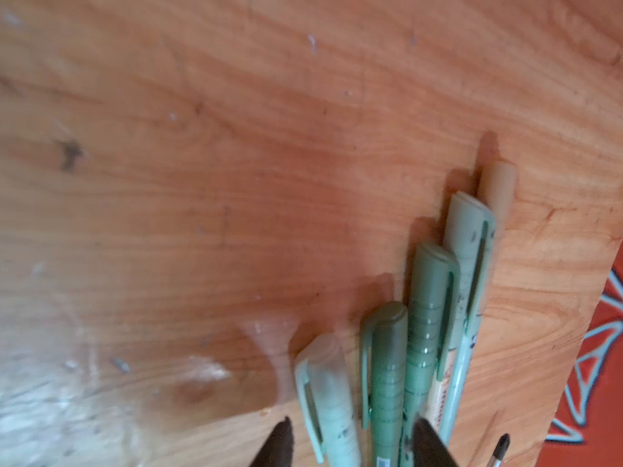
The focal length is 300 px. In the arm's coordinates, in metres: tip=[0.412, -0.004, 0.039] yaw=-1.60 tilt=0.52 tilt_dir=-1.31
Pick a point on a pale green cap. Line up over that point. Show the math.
Pale green cap: pixel (328, 376)
Going straight down, the gripper lands at: (335, 413)
Gap right in the image ~ -0.002 m
Gap up in the image ~ 0.015 m
Image right, in the arm's axes = (cos(yaw), sin(yaw)) = (cos(-1.60), sin(-1.60)) = (-0.029, -1.000)
Image up, in the arm's axes = (-sin(yaw), cos(yaw)) = (1.000, -0.029)
Move = gap right * image right + gap up * image up = -0.002 * (-0.029, -1.000) + 0.015 * (1.000, -0.029) = (0.015, 0.002) m
Target = tip + move = (0.412, -0.004) + (0.015, 0.002) = (0.427, -0.002) m
Distance to move = sqrt(0.015**2 + 0.002**2) = 0.015 m
Already lined up (within 0.02 m)? 0.015 < 0.02, so yes
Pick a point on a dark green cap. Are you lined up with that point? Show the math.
Dark green cap: pixel (386, 351)
Going straight down, the gripper lands at: (335, 413)
Gap right in the image ~ 0.021 m
Gap up in the image ~ 0.016 m
Image right, in the arm's axes = (cos(yaw), sin(yaw)) = (cos(-1.60), sin(-1.60)) = (-0.029, -1.000)
Image up, in the arm's axes = (-sin(yaw), cos(yaw)) = (1.000, -0.029)
Move = gap right * image right + gap up * image up = 0.021 * (-0.029, -1.000) + 0.016 * (1.000, -0.029) = (0.015, -0.021) m
Target = tip + move = (0.412, -0.004) + (0.015, -0.021) = (0.427, -0.025) m
Distance to move = sqrt(0.015**2 + (-0.021)**2) = 0.026 m
Lined up (within 0.02 m)? 0.026 >= 0.02, so no
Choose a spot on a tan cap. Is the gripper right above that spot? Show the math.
Tan cap: pixel (498, 188)
Going straight down, the gripper lands at: (335, 413)
Gap right in the image ~ 0.067 m
Gap up in the image ~ 0.067 m
Image right, in the arm's axes = (cos(yaw), sin(yaw)) = (cos(-1.60), sin(-1.60)) = (-0.029, -1.000)
Image up, in the arm's axes = (-sin(yaw), cos(yaw)) = (1.000, -0.029)
Move = gap right * image right + gap up * image up = 0.067 * (-0.029, -1.000) + 0.067 * (1.000, -0.029) = (0.065, -0.069) m
Target = tip + move = (0.412, -0.004) + (0.065, -0.069) = (0.477, -0.073) m
Distance to move = sqrt(0.065**2 + (-0.069)**2) = 0.095 m
Lined up (within 0.02 m)? 0.095 >= 0.02, so no
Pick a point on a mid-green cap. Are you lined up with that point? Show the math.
Mid-green cap: pixel (434, 290)
Going straight down, the gripper lands at: (335, 413)
Gap right in the image ~ 0.039 m
Gap up in the image ~ 0.034 m
Image right, in the arm's axes = (cos(yaw), sin(yaw)) = (cos(-1.60), sin(-1.60)) = (-0.029, -1.000)
Image up, in the arm's axes = (-sin(yaw), cos(yaw)) = (1.000, -0.029)
Move = gap right * image right + gap up * image up = 0.039 * (-0.029, -1.000) + 0.034 * (1.000, -0.029) = (0.033, -0.040) m
Target = tip + move = (0.412, -0.004) + (0.033, -0.040) = (0.445, -0.044) m
Distance to move = sqrt(0.033**2 + (-0.040)**2) = 0.052 m
Lined up (within 0.02 m)? 0.052 >= 0.02, so no
